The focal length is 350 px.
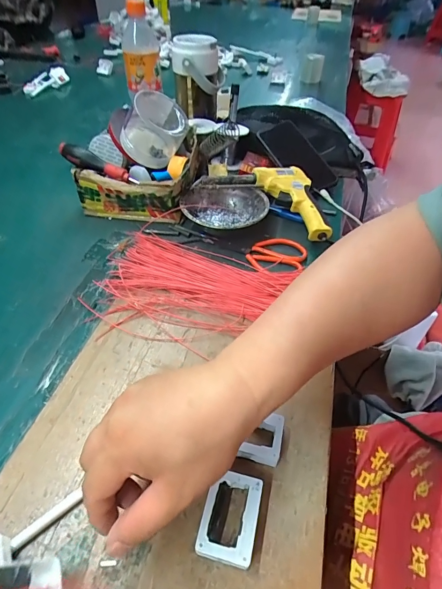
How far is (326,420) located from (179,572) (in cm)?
17.1

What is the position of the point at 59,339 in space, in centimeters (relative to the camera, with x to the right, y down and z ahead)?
(-17.8, 5.0, 38.7)

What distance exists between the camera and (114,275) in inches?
17.73

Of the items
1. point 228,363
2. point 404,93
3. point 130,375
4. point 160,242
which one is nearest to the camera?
point 228,363

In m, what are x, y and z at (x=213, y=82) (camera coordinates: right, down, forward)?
(-0.014, -0.380, 0.628)

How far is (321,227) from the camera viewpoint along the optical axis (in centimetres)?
49.0

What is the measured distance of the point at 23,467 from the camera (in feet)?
0.96

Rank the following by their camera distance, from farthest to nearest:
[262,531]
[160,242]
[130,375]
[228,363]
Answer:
[160,242]
[130,375]
[262,531]
[228,363]

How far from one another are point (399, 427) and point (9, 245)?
1.839ft

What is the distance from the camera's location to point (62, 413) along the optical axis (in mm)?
324

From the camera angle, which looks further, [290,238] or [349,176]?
[349,176]

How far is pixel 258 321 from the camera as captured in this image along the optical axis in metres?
0.26

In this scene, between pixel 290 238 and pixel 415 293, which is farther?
pixel 290 238

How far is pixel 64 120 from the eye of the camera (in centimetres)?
81.4

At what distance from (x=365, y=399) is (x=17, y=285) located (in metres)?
0.48

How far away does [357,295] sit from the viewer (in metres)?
0.26

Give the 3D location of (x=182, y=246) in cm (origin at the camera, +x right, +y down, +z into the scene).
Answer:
(-5.4, -6.7, 49.5)

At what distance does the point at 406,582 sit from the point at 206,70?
2.318ft

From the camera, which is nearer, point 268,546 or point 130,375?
point 268,546

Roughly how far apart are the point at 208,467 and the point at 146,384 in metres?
0.07

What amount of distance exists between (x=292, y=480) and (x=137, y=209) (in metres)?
0.41

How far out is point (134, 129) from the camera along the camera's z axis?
52.9 centimetres

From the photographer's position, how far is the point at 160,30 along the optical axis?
4.228 ft
